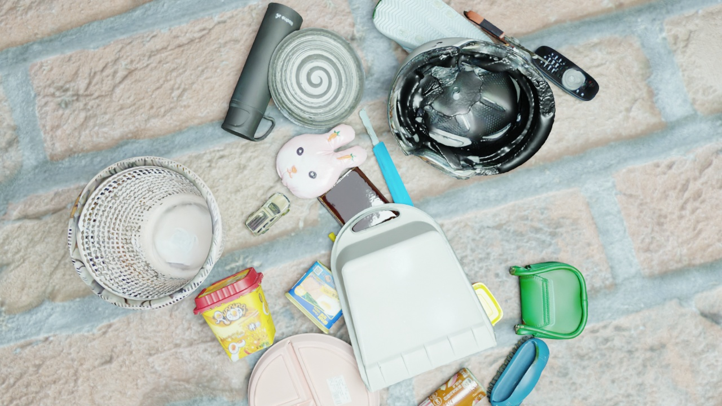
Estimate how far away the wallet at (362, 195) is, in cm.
93.7
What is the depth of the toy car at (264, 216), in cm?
93.0
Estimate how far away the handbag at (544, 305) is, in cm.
89.2
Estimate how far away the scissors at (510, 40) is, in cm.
87.3
